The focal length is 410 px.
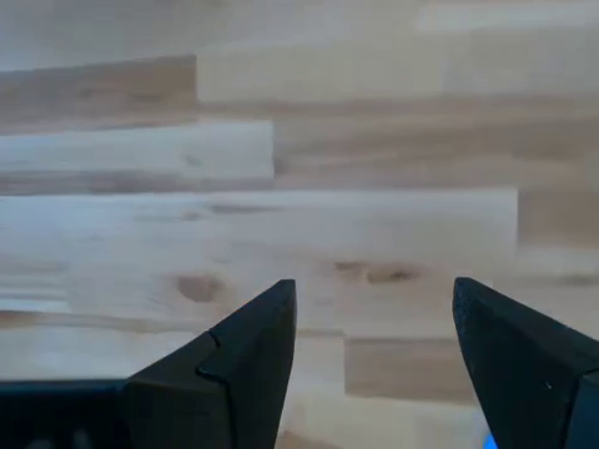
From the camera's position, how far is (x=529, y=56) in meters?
0.208

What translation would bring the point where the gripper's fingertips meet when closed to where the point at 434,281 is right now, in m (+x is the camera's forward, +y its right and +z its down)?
(0.131, 0.060, 0.015)

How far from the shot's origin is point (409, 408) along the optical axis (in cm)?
25.2

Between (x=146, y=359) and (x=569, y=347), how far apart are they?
0.302m

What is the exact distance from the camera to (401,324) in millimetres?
247

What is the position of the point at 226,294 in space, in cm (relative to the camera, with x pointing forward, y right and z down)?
(28.2, -4.9, 4.8)

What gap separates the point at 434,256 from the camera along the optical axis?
0.236 m

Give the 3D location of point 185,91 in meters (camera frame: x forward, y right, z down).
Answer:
(0.273, -0.074, -0.087)

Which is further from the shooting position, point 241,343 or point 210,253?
point 210,253

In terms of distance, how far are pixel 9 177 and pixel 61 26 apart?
119 millimetres

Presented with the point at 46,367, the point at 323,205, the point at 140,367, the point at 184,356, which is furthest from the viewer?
the point at 46,367

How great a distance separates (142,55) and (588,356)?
29.7 cm

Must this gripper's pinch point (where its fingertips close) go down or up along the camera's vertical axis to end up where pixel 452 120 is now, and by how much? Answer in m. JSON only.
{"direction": "up", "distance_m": 0.079}

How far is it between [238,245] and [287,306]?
0.187 metres

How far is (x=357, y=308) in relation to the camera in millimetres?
255

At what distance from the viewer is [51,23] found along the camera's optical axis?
0.298 m

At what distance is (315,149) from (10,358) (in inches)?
11.96

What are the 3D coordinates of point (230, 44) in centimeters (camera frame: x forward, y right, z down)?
(26.0, -4.3, -11.3)

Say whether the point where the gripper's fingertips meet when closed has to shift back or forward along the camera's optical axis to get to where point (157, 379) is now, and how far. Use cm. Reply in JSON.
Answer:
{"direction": "back", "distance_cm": 4.8}

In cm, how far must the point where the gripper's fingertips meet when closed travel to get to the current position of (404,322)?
15.2

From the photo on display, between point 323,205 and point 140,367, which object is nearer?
point 323,205

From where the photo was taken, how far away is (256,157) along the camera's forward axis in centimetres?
26.4

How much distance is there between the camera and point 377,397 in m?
0.257

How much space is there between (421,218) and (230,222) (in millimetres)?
124

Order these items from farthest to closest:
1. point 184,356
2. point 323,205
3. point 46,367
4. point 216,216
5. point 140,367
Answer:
point 46,367 > point 140,367 > point 216,216 > point 323,205 > point 184,356

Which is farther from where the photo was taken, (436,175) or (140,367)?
(140,367)

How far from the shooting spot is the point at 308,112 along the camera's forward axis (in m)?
0.250
